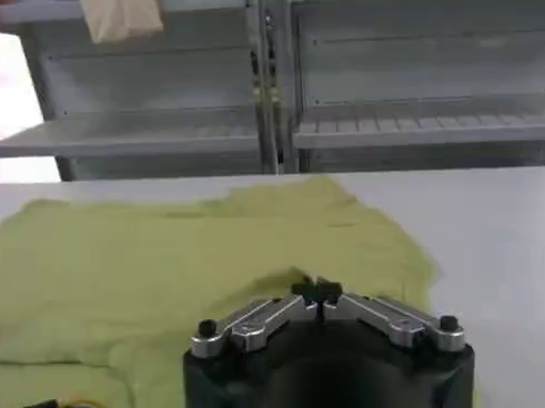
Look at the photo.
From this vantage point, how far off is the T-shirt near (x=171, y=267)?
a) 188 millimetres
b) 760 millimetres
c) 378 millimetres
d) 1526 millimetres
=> c)
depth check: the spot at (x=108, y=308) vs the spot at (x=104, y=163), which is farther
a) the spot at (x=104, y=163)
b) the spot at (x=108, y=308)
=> a)
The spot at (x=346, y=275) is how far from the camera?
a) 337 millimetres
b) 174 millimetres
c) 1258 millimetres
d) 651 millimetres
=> a)
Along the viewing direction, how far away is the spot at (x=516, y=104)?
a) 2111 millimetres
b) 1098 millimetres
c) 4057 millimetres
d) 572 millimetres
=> b)
